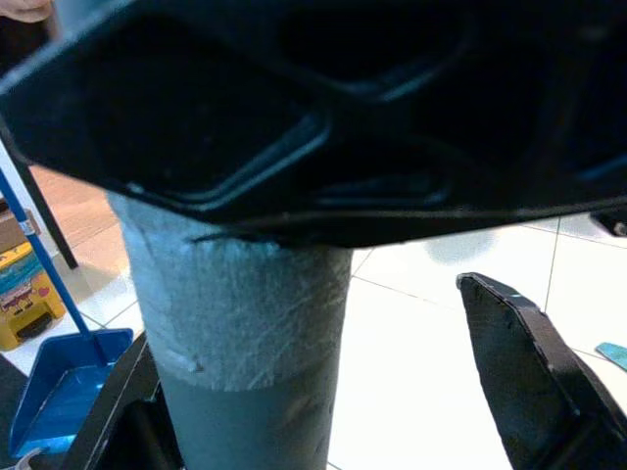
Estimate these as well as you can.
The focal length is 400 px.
1. depth of the surface at [531, 384]
(Unit: inches) Number only.
2.8
2. depth of the surface at [508, 318]
(Unit: inches) Number only.
3.2
3. depth of the surface at [110, 397]
(Unit: inches) Number only.
2.6
4. depth of the surface at [500, 424]
(Unit: inches) Number only.
3.2
5. depth of the surface at [546, 395]
(Unit: inches) Number only.
2.7
6. depth of the surface at [504, 340]
(Unit: inches) Number only.
3.2
7. Depth estimate for the surface at [511, 356], please. (Unit: inches) Number only.
3.1
8. Find the real distance, not the image one, between the surface at [531, 384] and the surface at [110, 397]. (Unit: inches) Number only.
2.9
